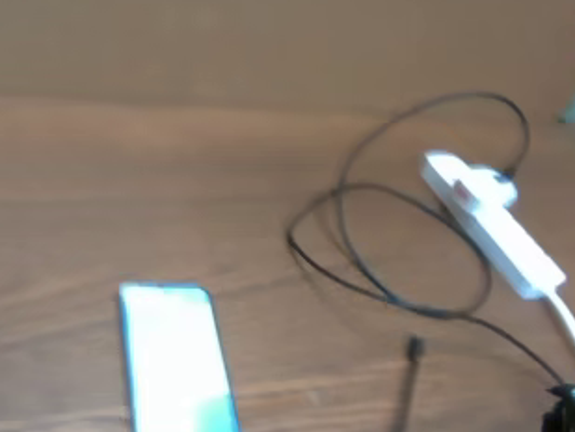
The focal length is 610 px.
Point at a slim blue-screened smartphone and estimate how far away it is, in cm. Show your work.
Position in the image: (181, 395)
Endpoints: (128, 383), (226, 372)
Size in the image = sqrt((226 - 128)**2 + (383 - 372)**2) = 99 px
Actual size ~ 7.6 cm
Distance from the camera = focal length * actual size / size in the image = 610 * 7.6 / 99 = 46.8 cm
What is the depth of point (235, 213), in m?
0.611
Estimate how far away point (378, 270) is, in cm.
61.1
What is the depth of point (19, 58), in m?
0.618
